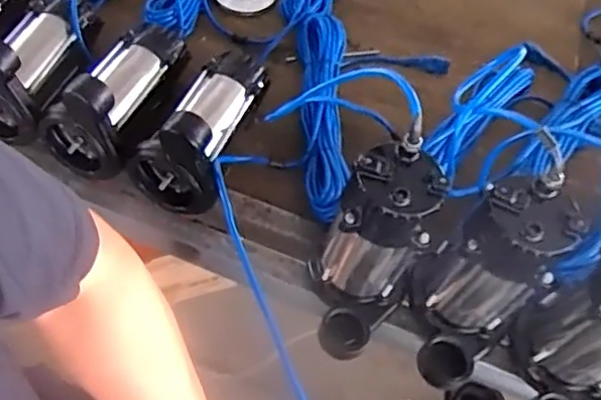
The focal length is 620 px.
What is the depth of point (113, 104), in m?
0.795
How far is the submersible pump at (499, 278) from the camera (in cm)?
65.3
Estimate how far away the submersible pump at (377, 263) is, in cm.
67.3
